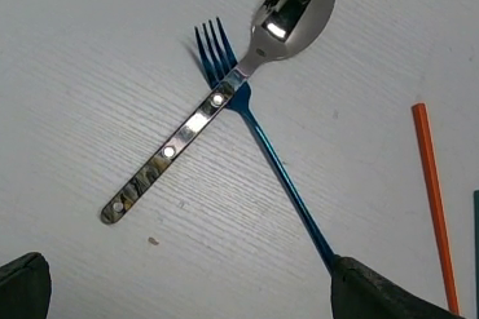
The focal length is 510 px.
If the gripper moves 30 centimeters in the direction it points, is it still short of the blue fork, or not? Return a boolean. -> False
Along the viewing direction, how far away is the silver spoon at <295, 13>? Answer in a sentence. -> The distance from the camera to the silver spoon at <295, 13> is 32.6 centimeters.
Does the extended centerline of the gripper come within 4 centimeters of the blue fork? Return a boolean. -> False
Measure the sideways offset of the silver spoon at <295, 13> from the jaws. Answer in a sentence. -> The lateral move that lines the hand up with the silver spoon at <295, 13> is 6.1 centimeters right.
